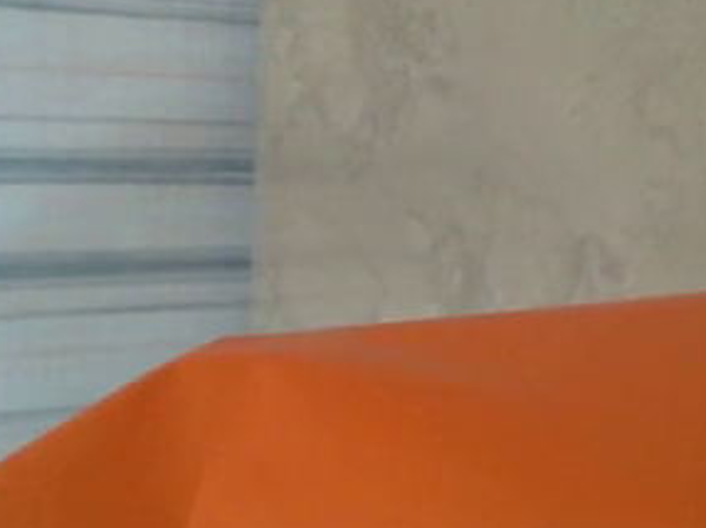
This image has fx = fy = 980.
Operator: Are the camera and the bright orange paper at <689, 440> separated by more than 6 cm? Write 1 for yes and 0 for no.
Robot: 1
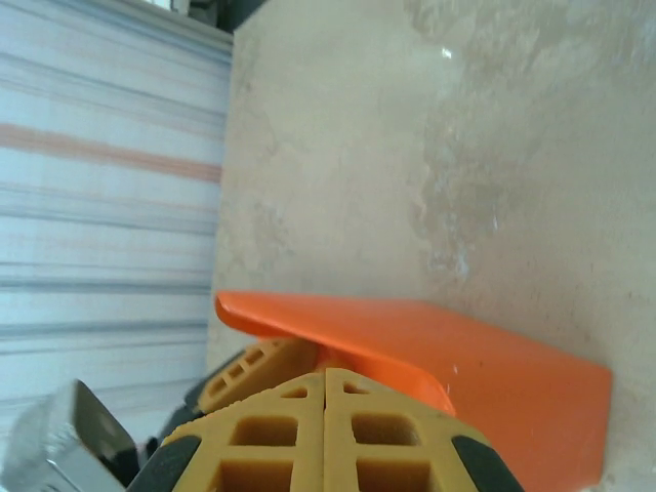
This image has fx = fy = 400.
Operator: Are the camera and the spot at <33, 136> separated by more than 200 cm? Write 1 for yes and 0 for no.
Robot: 0
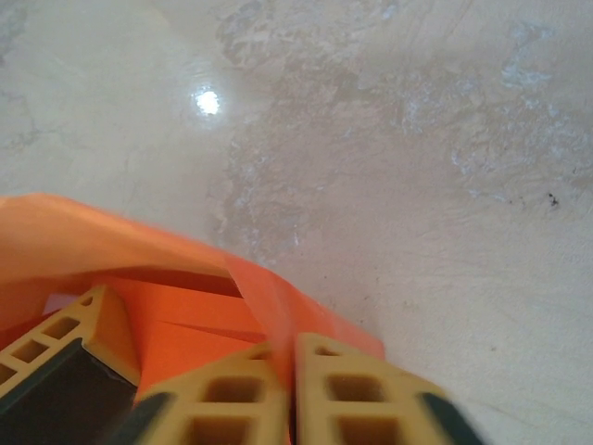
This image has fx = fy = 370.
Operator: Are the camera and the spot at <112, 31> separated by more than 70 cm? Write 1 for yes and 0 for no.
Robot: 0
